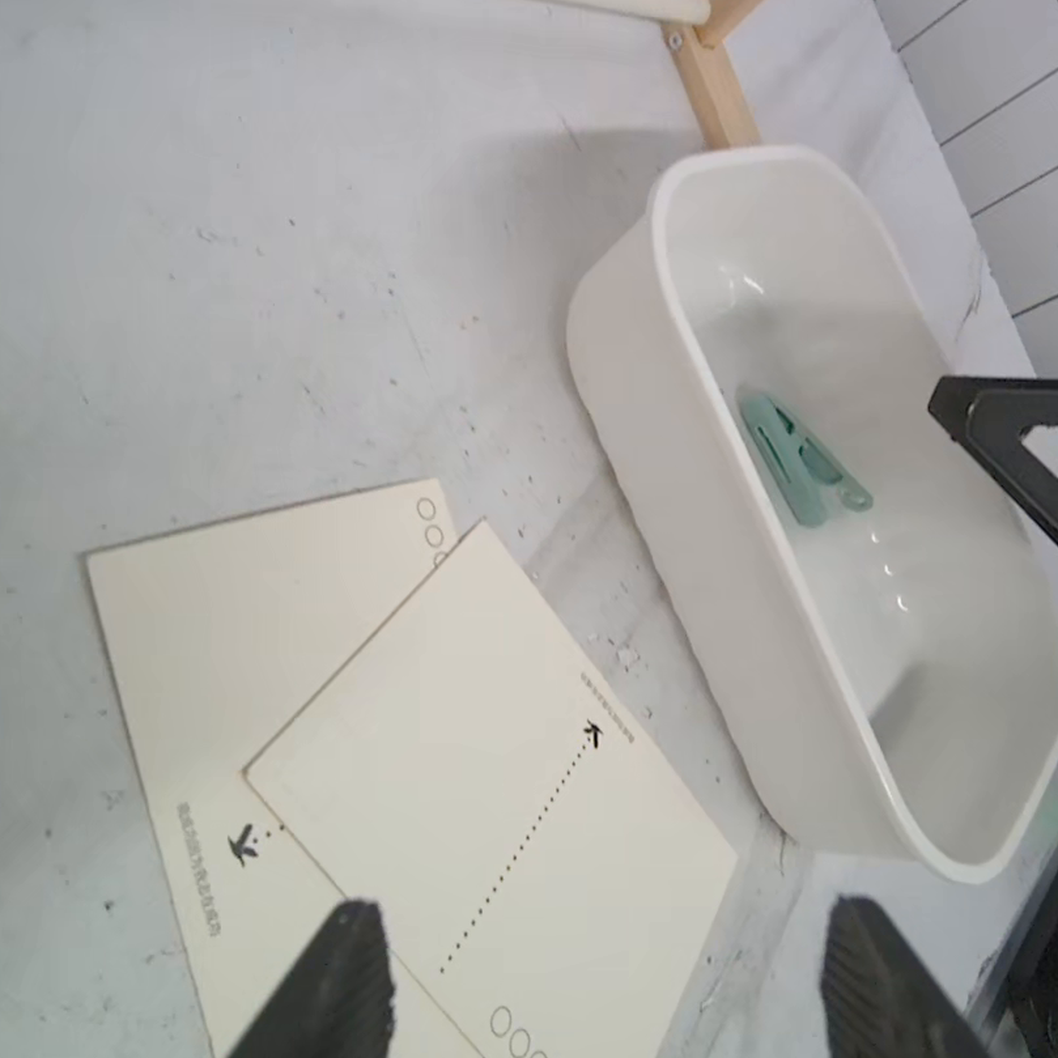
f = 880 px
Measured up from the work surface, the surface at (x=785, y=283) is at 0.016 m.
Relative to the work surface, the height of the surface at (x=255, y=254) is 0.000 m.
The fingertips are 0.134 m off the work surface.
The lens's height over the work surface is 0.217 m.
